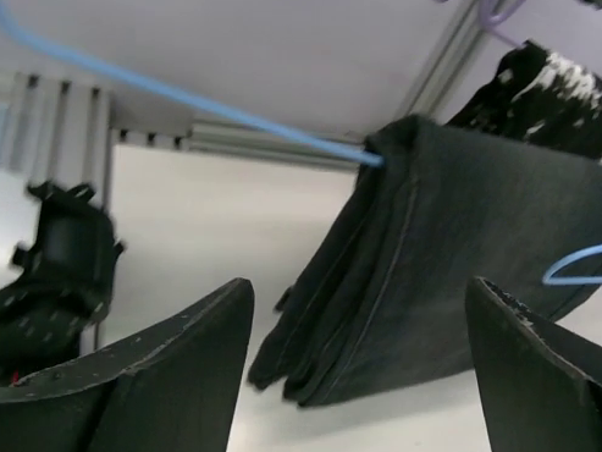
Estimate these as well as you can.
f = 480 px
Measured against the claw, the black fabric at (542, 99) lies right.
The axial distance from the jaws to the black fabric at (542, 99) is 21.6 centimetres.
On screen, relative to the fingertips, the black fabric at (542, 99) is higher.
